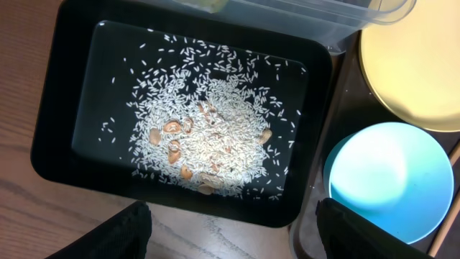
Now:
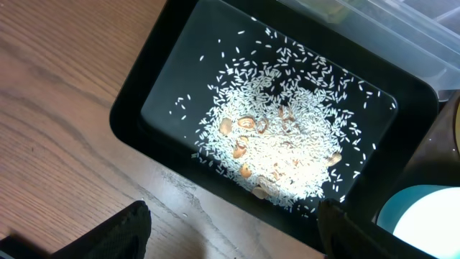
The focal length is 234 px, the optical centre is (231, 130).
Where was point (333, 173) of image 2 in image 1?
[269, 149]
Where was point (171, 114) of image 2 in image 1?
[101, 140]
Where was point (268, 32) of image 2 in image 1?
[167, 38]
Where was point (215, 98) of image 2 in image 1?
[137, 113]
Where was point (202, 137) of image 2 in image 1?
[136, 153]
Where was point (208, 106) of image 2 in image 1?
[133, 123]
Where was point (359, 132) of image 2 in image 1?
[281, 103]
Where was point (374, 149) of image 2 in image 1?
[300, 114]
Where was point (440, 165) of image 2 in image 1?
[364, 110]
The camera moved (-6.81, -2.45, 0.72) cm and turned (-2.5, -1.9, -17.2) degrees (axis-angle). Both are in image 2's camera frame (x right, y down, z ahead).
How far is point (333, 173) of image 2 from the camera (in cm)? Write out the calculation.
Match in image 1: (269, 149)
Lens distortion: small
With the camera's turn undone = (269, 149) rotated by (2.5, 1.9, 17.2) degrees = (271, 151)
Parallax in x = 271 - 333 = -62 px
Pixels from centre = 271 - 231 = 40 px
Depth = (focal length * move right - pixels from centre * move ahead) / parallax = (234 * (-6.81) - 40 * 0.72) / (-62) = (-1593.54 - 28.8) / (-62) = -1622.34 / (-62) = 26.2 cm
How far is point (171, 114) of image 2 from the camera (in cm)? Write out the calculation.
Match in image 1: (101, 140)
Lens distortion: small
With the camera's turn undone = (101, 140) rotated by (2.5, 1.9, 17.2) degrees = (115, 93)
Parallax in x = 115 - 171 = -56 px
Pixels from centre = 115 - 231 = -116 px
Depth = (focal length * move right - pixels from centre * move ahead) / parallax = (234 * (-6.81) - (-116) * 0.72) / (-56) = (-1593.54 - (-83.52)) / (-56) = -1510.02 / (-56) = 27.0 cm
